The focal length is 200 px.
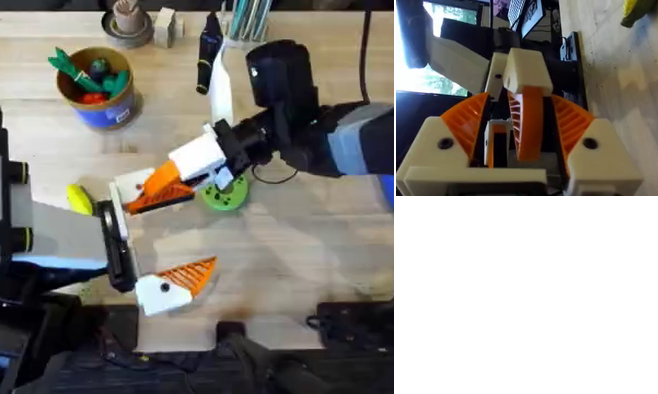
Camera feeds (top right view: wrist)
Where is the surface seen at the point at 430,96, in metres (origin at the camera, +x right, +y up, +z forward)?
(-0.967, 0.014, 1.948)

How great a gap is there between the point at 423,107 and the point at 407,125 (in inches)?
8.03

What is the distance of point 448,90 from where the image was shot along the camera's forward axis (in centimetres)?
253.9

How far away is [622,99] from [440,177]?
0.884 feet

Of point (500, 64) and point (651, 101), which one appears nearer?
point (500, 64)

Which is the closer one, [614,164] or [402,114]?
[614,164]

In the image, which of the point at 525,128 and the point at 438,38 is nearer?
the point at 525,128

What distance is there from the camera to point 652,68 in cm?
25.0

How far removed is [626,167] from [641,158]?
6.79 inches

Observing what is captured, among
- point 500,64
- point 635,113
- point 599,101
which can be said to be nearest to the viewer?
point 500,64

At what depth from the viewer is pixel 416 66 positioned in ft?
0.882

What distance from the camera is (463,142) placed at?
11.4cm

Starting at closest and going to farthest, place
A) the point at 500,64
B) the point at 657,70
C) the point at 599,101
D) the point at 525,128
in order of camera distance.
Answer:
the point at 525,128, the point at 500,64, the point at 657,70, the point at 599,101

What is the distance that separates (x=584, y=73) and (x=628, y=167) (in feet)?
1.030

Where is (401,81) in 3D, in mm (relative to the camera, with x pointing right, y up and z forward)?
(-1543, 199, 2362)

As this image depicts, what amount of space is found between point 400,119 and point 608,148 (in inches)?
81.15

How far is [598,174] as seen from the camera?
100 mm

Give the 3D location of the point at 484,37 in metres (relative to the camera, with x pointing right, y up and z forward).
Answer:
(-0.066, 0.095, 0.306)

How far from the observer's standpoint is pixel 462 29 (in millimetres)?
298

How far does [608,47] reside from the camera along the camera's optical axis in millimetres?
338

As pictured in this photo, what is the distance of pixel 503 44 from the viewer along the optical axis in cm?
29.7

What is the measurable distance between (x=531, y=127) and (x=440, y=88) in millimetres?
2635

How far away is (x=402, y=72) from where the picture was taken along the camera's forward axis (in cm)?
241.1
